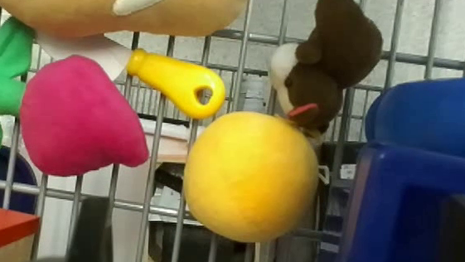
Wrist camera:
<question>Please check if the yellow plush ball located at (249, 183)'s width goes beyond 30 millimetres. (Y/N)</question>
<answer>Y</answer>
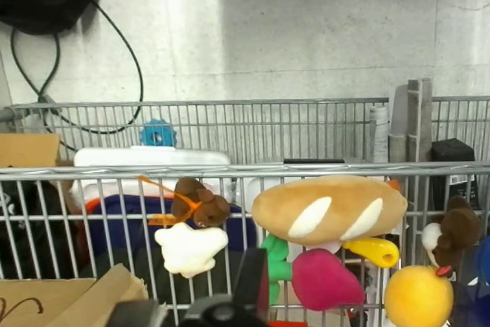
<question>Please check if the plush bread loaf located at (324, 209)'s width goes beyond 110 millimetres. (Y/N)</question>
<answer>N</answer>
